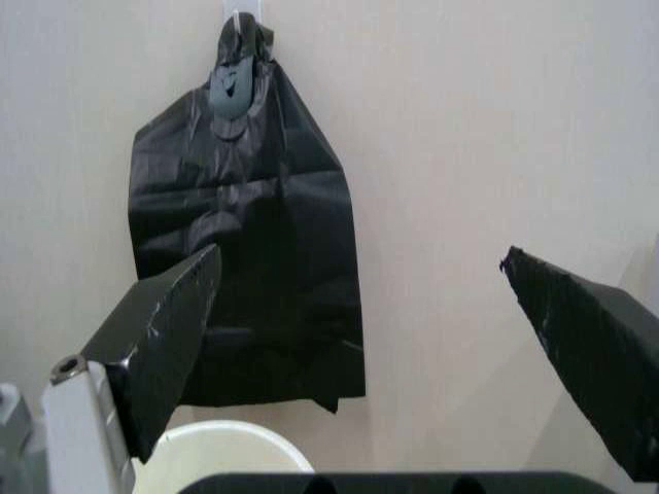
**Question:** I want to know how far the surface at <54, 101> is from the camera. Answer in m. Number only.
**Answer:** 0.49

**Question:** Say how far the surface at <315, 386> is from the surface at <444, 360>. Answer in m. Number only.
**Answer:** 0.22

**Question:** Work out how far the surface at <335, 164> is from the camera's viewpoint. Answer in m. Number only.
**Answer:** 0.44

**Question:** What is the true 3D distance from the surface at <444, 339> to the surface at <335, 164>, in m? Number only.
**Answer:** 0.29

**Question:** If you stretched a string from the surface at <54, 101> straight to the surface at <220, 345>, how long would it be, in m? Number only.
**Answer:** 0.37

